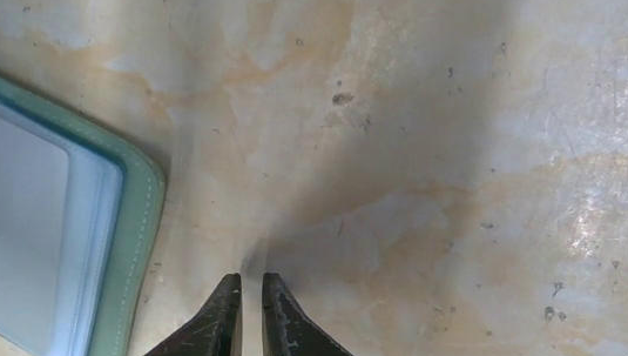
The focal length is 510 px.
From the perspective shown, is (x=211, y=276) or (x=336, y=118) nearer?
(x=336, y=118)

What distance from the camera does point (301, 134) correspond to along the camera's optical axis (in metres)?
0.13

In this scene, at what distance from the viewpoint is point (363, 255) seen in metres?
0.14

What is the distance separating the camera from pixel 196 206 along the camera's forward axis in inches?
5.86

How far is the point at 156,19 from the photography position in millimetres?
136

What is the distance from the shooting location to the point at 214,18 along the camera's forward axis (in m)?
0.13

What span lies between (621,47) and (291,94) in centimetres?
7.1

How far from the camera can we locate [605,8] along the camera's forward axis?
107 millimetres

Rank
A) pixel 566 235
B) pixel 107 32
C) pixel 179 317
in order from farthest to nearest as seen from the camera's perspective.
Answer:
pixel 179 317 > pixel 107 32 > pixel 566 235

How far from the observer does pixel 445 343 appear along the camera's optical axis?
0.14 metres

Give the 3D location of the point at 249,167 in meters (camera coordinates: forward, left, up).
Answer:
(0.140, 0.018, 0.003)

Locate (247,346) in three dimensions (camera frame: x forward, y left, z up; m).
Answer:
(0.160, 0.022, -0.054)

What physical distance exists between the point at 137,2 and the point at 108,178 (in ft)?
0.17

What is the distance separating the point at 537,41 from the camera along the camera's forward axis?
0.367 ft

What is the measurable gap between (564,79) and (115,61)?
11.4 cm

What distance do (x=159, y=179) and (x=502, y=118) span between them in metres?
0.09

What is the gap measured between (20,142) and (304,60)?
0.09 meters

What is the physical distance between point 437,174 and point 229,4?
0.218 ft

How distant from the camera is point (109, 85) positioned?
0.15 meters

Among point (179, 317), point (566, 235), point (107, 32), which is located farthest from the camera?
point (179, 317)

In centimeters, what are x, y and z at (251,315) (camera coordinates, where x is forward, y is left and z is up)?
(15.5, 2.0, -4.3)

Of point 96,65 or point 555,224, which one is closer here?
point 555,224
